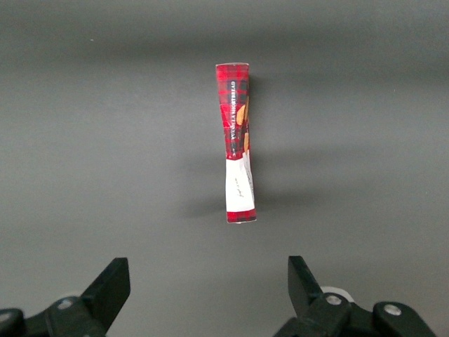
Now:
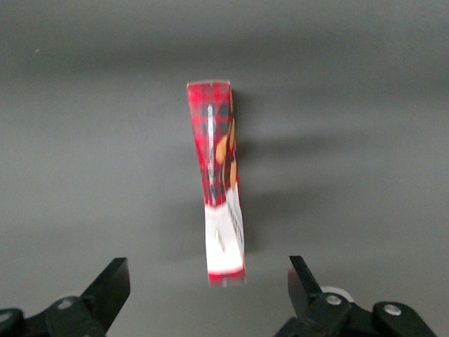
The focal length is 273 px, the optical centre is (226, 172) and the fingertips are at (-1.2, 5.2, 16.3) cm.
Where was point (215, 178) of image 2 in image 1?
[236, 136]
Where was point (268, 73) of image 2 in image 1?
[276, 61]
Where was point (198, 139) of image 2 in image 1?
[223, 106]
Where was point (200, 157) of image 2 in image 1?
[224, 120]
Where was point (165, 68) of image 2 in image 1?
[193, 56]
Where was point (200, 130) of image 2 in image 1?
[225, 100]
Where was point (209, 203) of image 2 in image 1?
[230, 155]
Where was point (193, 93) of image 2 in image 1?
[221, 72]
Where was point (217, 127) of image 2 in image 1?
[238, 97]
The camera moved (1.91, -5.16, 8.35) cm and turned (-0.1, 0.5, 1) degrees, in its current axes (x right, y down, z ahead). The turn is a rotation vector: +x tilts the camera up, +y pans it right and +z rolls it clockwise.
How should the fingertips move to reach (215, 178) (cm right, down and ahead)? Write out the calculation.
Match in image 1: (236, 136)
Lens distortion: small
With the camera's turn undone = (236, 136) rotated by (0.1, -0.5, -1) degrees = (233, 135)
Shift in y = 135 - 178 = -43 px
Pixels from centre = 135 - 172 = -37 px
Depth = (focal length · move down - pixels from centre · move ahead) / shift = (273 · (-5.16) - (-37) · 8.35) / (-43) = (-1408.68 - (-308.95)) / (-43) = -1099.73 / (-43) = 25.6 cm
Right of the camera = (x - centre x) · depth / focal length = (215 - 226) · 25.6 / 273 = -1.0 cm
Down from the camera = (y - centre y) · depth / focal length = (178 - 172) · 25.6 / 273 = 0.6 cm
From the fingertips = (right, down, depth) - fingertips = (-1.0, 0.6, 25.6) - (-1.2, 5.2, 16.3) = (0.2, -4.6, 9.3) cm
Is that point where the fingertips would close? no
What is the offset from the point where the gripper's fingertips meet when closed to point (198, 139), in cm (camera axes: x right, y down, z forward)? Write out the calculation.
Match in image 1: (223, 106)
Lens distortion: small
With the camera's turn undone = (223, 106) rotated by (0.1, -0.5, -1) degrees = (219, 106)
Shift in y = 106 - 139 = -33 px
Pixels from centre = 106 - 172 = -66 px
Depth = (focal length · move down - pixels from centre · move ahead) / shift = (273 · (-5.16) - (-66) · 8.35) / (-33) = (-1408.68 - (-551.1)) / (-33) = -857.58 / (-33) = 26.0 cm
Right of the camera = (x - centre x) · depth / focal length = (198 - 226) · 26.0 / 273 = -2.7 cm
Down from the camera = (y - centre y) · depth / focal length = (139 - 172) · 26.0 / 273 = -3.1 cm
From the fingertips = (right, down, depth) - fingertips = (-2.7, -3.1, 26.0) - (-1.2, 5.2, 16.3) = (-1.5, -8.3, 9.7) cm
Is that point where the fingertips would close? no
